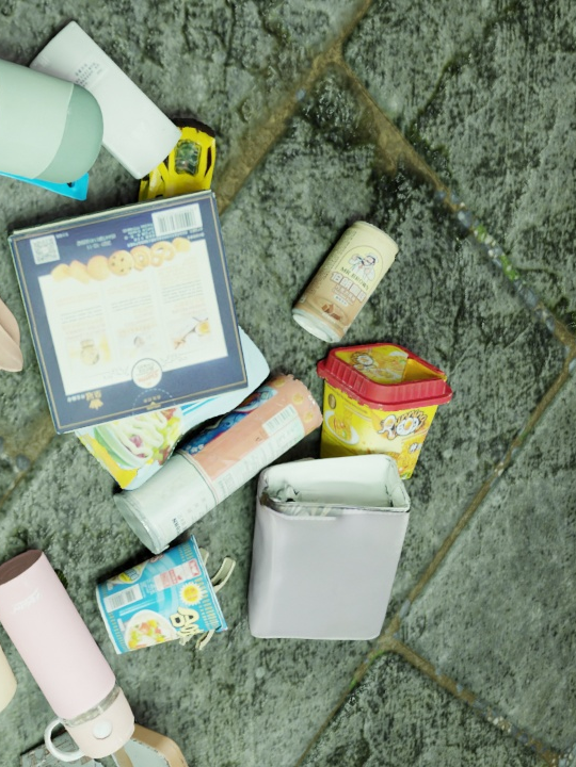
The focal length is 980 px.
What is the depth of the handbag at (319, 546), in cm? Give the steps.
Opposite edges: (329, 458), (329, 640)
Physical span ≈ 18.7 cm
Span in the image = 640 − 458 = 182 px
Distance from the camera = focal length × physical span ÷ span in the image = 980 × 18.7 ÷ 182 = 100.7 cm
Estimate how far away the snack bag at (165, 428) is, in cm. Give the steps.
Opposite edges: (100, 463), (266, 358)
Physical span ≈ 18.7 cm
Span in the image = √((266 − 100)² + (463 − 358)²) = 196 px
Distance from the camera = focal length × physical span ÷ span in the image = 980 × 18.7 ÷ 196 = 93.5 cm
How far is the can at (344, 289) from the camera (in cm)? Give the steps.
Opposite edges: (380, 229), (310, 333)
Physical span ≈ 12.7 cm
Span in the image = √((380 − 310)² + (333 − 229)²) = 125 px
Distance from the camera = focal length × physical span ÷ span in the image = 980 × 12.7 ÷ 125 = 99.6 cm
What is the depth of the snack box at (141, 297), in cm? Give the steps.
Opposite edges: (31, 334), (231, 286)
Physical span ≈ 18.1 cm
Span in the image = √((231 − 31)² + (334 − 286)²) = 206 px
Distance from the camera = focal length × physical span ÷ span in the image = 980 × 18.1 ÷ 206 = 86.1 cm
